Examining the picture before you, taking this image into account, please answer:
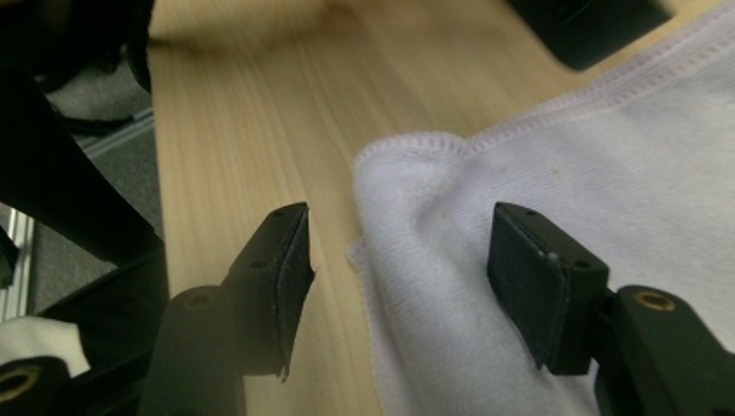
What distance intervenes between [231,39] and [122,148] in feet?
3.951

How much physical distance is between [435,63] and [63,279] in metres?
1.207

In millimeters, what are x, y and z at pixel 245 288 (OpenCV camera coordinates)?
(-23, 16, 72)

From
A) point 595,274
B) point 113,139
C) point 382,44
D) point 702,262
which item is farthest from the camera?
point 113,139

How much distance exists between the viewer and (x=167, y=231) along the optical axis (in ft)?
0.534

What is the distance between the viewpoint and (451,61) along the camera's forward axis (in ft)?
0.558

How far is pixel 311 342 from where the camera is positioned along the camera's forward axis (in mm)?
127

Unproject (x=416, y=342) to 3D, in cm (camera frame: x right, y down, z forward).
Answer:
(1.5, 4.0, 11.2)

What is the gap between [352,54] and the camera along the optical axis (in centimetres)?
18.7

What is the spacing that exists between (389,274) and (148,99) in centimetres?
141.4

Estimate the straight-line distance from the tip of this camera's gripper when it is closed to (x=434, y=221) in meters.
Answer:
0.025

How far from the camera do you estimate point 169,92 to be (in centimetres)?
20.7

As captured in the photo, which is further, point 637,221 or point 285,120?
point 285,120

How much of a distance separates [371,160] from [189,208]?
0.085 meters

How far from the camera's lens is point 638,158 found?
0.428 ft

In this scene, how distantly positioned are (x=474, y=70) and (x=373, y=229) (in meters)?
0.089

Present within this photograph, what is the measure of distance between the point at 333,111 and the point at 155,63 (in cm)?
13.0

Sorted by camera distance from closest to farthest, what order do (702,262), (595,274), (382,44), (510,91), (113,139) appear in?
(595,274)
(702,262)
(510,91)
(382,44)
(113,139)

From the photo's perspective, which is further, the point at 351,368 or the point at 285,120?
the point at 285,120

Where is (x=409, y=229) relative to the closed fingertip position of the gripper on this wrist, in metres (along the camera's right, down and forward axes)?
(0.006, 0.001, 0.013)

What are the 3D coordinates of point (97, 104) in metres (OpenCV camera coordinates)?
(-0.945, -0.361, 1.314)

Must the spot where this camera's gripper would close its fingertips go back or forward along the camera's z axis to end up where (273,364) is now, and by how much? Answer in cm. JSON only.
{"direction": "back", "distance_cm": 3.7}

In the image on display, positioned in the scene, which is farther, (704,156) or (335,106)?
(335,106)

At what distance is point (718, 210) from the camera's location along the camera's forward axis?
117 millimetres

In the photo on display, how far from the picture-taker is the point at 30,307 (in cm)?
97.8

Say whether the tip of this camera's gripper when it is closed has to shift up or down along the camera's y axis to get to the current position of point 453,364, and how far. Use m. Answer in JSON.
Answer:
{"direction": "down", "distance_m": 0.038}

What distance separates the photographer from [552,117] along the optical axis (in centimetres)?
14.5
